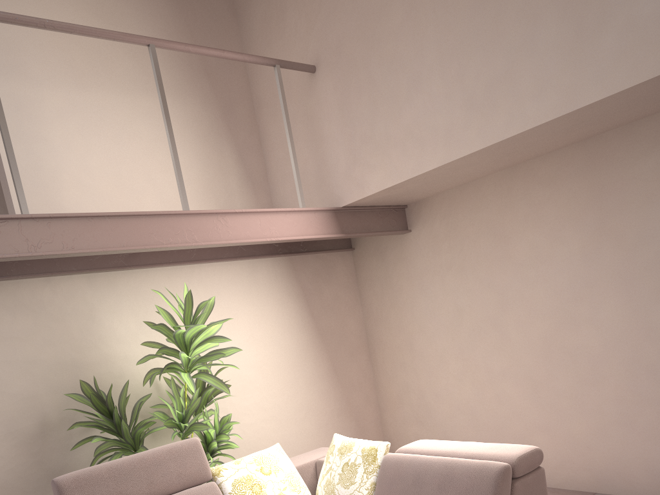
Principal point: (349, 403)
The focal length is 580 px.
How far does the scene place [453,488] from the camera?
2745 mm

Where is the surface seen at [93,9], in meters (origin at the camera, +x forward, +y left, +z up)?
(3.89, 1.71, 2.63)

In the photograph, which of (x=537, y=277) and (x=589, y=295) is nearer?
(x=589, y=295)

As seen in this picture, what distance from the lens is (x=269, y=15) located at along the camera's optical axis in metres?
4.29

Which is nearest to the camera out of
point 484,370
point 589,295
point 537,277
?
point 589,295

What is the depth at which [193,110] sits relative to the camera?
4346 mm

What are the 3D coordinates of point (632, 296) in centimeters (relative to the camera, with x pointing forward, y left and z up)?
(348, -169, 64)

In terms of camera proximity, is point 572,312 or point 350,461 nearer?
point 350,461

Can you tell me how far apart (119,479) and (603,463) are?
299 centimetres

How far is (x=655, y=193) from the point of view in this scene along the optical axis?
3.27 meters

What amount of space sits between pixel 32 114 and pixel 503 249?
10.4 feet

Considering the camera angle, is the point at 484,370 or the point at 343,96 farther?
the point at 484,370

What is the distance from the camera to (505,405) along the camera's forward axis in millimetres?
4348

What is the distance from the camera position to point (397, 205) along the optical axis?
453 cm

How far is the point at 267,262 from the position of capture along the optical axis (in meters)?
4.64

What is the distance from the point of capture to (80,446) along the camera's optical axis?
374 centimetres

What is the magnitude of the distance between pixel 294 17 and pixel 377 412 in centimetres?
314

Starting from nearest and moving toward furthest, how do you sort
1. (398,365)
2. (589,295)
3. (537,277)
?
(589,295) → (537,277) → (398,365)

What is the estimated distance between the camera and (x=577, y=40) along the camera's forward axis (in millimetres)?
2743

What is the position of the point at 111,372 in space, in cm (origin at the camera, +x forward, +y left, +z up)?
(386, 158, 21)

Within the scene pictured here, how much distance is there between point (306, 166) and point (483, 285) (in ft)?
5.23

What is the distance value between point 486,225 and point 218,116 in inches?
87.3

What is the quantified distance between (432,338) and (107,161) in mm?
2675
